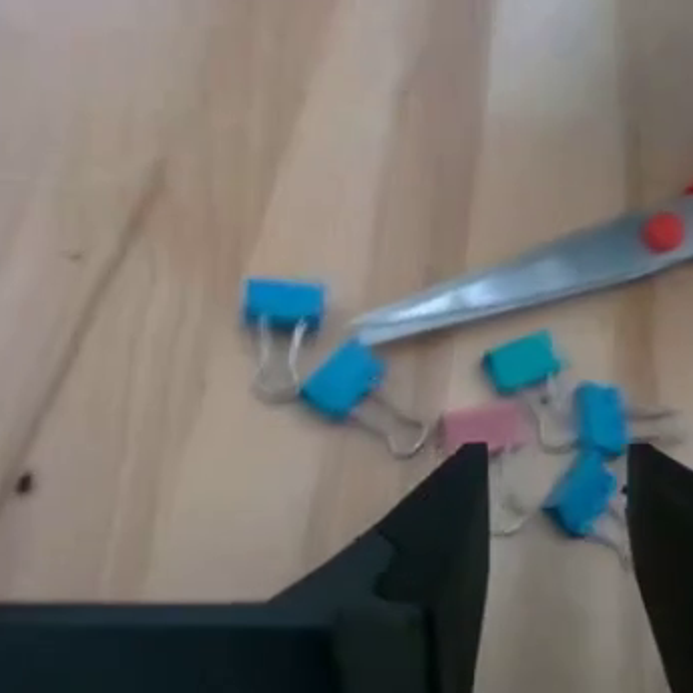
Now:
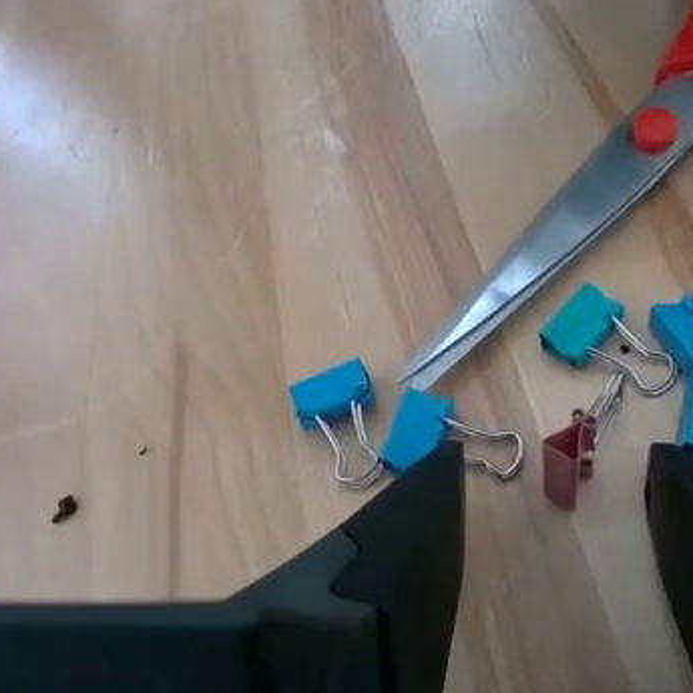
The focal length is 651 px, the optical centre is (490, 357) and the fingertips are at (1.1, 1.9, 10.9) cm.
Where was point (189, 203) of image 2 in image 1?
[233, 45]
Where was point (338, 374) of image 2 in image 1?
[300, 293]
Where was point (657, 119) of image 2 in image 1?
[669, 224]
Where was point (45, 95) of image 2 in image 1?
out of view
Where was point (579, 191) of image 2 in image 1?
[575, 249]
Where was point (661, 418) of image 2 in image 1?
[543, 471]
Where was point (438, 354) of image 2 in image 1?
[393, 322]
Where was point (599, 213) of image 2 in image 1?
[584, 275]
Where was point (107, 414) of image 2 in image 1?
[55, 194]
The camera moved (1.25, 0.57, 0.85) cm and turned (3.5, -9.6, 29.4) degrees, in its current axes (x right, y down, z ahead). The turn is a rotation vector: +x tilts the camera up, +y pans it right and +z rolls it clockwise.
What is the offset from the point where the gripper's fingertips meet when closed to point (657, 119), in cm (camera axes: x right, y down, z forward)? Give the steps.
Same point in image 1: (669, 224)
Lens distortion: small
Corrected for the turn = (669, 224) rotated by (-3.5, 9.6, -29.4) degrees = (700, 157)
Shift in x = 700 - 657 = 43 px
Pixels from centre = 700 - 490 = 210 px
Depth = (focal length * move right - pixels from centre * move ahead) / shift = (651 * 1.25 - 210 * 0.85) / 43 = (813.75 - 178.5) / 43 = 635.25 / 43 = 14.8 cm
Right of the camera = (x - centre x) * depth / focal length = (657 - 490) * 14.8 / 651 = 3.8 cm
Down from the camera = (y - centre y) * depth / focal length = (119 - 357) * 14.8 / 651 = -5.4 cm
Offset = (right, down, depth) - fingertips = (3.8, -5.4, 14.8) - (1.1, 1.9, 10.9) = (2.7, -7.3, 3.9) cm
Between the fingers? no
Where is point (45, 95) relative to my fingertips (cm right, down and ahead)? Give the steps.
Same point in image 1: out of view, so can't triangulate
Depth: about 21.1 cm
Right of the camera: about -14.6 cm
Down from the camera: about -8.6 cm
Offset = (right, down, depth) - fingertips = (-14.6, -8.6, 21.1) - (1.1, 1.9, 10.9) = (-15.7, -10.5, 10.2) cm
Between the fingers? no
